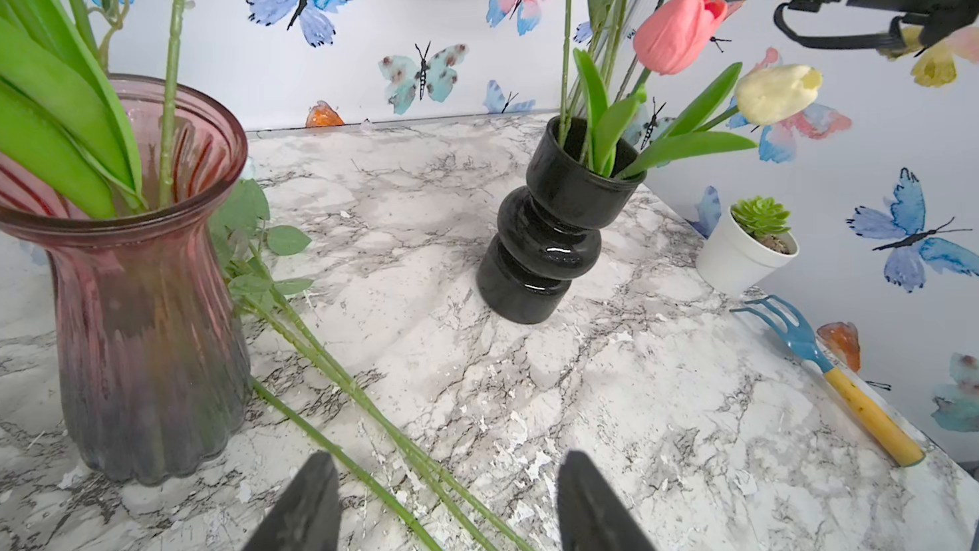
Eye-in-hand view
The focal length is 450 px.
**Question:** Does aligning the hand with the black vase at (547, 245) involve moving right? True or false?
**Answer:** true

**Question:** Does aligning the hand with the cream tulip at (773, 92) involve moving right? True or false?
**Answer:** true

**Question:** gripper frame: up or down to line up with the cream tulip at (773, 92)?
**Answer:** The gripper should go up.

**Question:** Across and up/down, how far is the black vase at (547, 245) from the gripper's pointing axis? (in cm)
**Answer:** It's 9.7 centimeters right and 11.6 centimeters down in the gripper's frame.

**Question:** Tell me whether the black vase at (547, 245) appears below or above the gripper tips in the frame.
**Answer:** In the frame, the black vase at (547, 245) is above the gripper tips.

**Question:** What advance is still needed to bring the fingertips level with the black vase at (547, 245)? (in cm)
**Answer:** Roughly 28.5 centimeters.

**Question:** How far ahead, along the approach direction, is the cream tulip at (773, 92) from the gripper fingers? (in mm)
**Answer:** Still 205 millimeters.

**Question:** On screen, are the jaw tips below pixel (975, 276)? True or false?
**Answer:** True.

